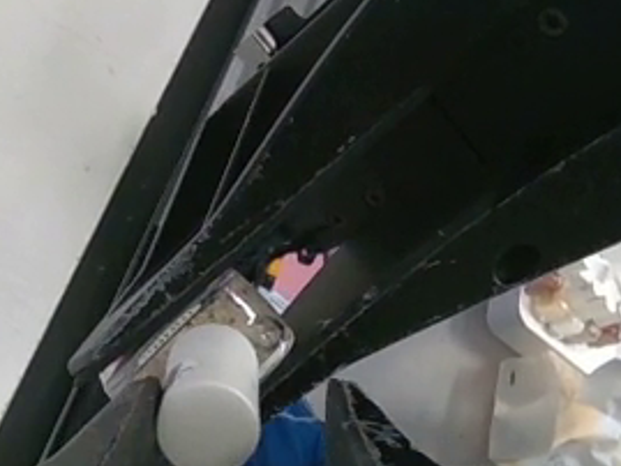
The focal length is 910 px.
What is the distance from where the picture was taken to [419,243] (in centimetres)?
18.6

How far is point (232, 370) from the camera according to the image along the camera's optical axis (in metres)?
0.147

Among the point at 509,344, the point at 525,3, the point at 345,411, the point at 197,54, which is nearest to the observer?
the point at 345,411

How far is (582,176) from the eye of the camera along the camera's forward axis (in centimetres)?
17.0

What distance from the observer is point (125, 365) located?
17.9 centimetres

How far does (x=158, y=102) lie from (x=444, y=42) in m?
0.502

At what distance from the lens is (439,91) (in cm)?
17.7

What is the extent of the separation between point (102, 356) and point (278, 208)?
0.154 feet

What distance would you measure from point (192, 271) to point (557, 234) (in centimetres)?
7.0

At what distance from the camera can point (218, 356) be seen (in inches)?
5.97

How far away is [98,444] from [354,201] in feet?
0.290

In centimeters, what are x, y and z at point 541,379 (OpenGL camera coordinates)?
(20.0, -12.8, -79.6)

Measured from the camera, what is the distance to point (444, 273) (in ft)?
0.586

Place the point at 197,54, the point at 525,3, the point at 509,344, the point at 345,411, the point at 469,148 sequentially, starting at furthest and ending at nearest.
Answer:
the point at 509,344 > the point at 197,54 > the point at 469,148 > the point at 525,3 > the point at 345,411

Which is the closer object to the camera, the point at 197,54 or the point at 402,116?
the point at 402,116

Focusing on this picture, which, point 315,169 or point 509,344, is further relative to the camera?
point 509,344

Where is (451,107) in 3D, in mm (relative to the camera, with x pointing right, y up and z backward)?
(27, 24, -180)

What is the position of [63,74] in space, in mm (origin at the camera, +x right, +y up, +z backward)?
(-165, 105, -600)

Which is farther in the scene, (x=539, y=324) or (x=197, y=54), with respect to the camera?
(x=539, y=324)

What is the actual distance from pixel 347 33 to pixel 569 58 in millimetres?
42

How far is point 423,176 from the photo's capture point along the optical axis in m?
0.187

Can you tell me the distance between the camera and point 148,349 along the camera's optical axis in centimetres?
17.7

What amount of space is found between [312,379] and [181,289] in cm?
3.2
